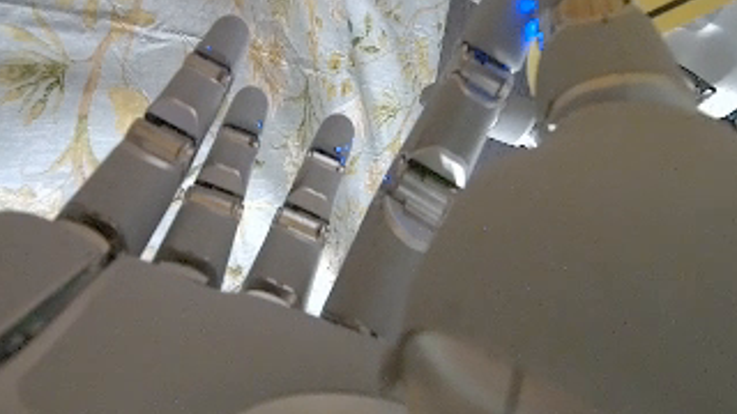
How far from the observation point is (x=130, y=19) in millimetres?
438

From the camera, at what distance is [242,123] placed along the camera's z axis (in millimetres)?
168

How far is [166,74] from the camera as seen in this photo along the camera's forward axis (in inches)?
18.89

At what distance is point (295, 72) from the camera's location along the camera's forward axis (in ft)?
2.25

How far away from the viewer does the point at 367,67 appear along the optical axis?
2.940ft

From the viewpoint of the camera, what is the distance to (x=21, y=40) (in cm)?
36.6

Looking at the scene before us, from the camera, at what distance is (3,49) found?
35.8 cm

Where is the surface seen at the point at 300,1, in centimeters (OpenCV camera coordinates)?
(-9.7, -26.6, 69.5)

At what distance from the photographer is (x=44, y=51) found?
382mm

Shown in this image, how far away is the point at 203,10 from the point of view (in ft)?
1.68

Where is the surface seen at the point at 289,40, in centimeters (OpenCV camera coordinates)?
(-10.9, -20.8, 66.9)

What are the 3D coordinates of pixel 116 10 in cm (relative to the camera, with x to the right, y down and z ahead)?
(-22.7, -16.4, 42.6)
